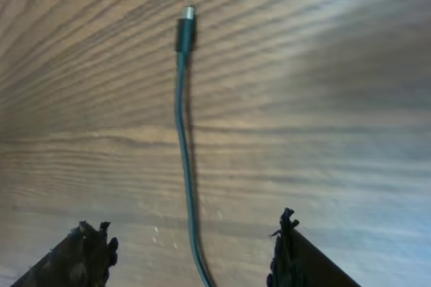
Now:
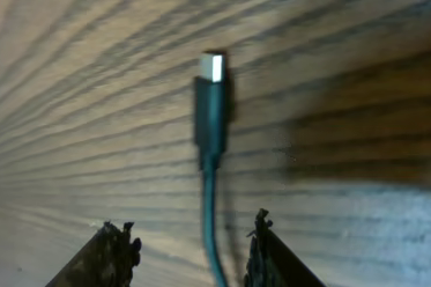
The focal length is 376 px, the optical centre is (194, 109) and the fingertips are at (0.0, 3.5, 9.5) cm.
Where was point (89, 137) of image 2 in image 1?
[109, 66]
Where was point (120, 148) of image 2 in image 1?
[129, 70]
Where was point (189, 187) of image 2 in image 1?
[169, 87]
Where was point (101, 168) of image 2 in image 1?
[112, 87]
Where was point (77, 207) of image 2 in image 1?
[88, 124]
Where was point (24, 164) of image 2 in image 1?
[51, 98]
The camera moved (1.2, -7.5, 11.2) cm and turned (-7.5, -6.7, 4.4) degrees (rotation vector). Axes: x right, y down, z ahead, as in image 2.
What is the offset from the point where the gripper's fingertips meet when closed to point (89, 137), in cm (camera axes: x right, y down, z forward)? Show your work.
Same point in image 1: (109, 66)
Lens distortion: small
Corrected for the turn = (109, 66) rotated by (7.5, 6.7, -4.4) degrees = (148, 22)
Shift in y = 22 - 137 = -115 px
Pixels from centre = 22 - 109 = -87 px
Depth = (focal length * move down - pixels from centre * move ahead) / shift = (376 * (-7.5) - (-87) * 11.2) / (-115) = (-2820 - (-974.4)) / (-115) = -1845.6 / (-115) = 16.0 cm
Right of the camera = (x - centre x) * depth / focal length = (89 - 194) * 16.0 / 376 = -4.5 cm
Down from the camera = (y - centre y) * depth / focal length = (137 - 109) * 16.0 / 376 = 1.2 cm
From the fingertips = (right, down, depth) - fingertips = (-4.5, 1.2, 16.0) - (0.0, 3.5, 9.5) = (-4.5, -2.3, 6.5) cm
Between the fingers? no
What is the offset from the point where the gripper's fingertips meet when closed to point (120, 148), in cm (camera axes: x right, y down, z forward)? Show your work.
Same point in image 1: (129, 70)
Lens distortion: small
Corrected for the turn = (129, 70) rotated by (7.5, 6.7, -4.4) degrees = (168, 24)
Shift in y = 24 - 148 = -124 px
Pixels from centre = 24 - 109 = -85 px
Depth = (focal length * move down - pixels from centre * move ahead) / shift = (376 * (-7.5) - (-85) * 11.2) / (-124) = (-2820 - (-952)) / (-124) = -1868 / (-124) = 15.1 cm
Right of the camera = (x - centre x) * depth / focal length = (120 - 194) * 15.1 / 376 = -3.0 cm
Down from the camera = (y - centre y) * depth / focal length = (148 - 109) * 15.1 / 376 = 1.6 cm
From the fingertips = (right, down, depth) - fingertips = (-3.0, 1.6, 15.1) - (0.0, 3.5, 9.5) = (-3.0, -1.9, 5.6) cm
Between the fingers? no
